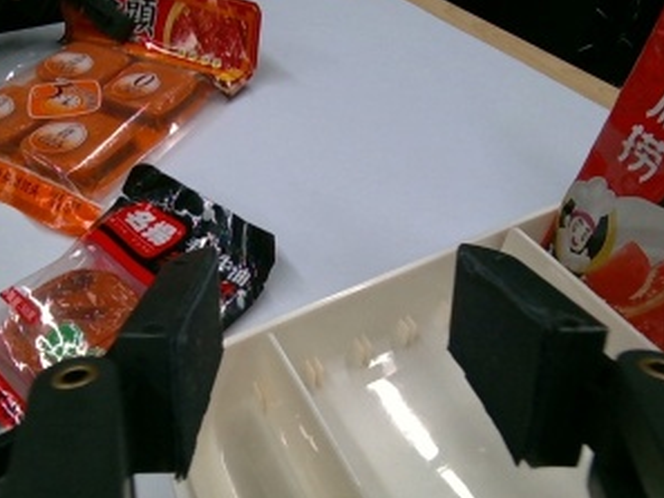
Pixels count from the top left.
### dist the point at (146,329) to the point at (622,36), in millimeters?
1999 mm

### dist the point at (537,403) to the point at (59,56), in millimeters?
445 mm

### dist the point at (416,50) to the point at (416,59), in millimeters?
18 mm

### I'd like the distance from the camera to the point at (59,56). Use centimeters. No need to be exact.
39 cm

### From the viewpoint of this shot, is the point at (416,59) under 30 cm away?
Nope

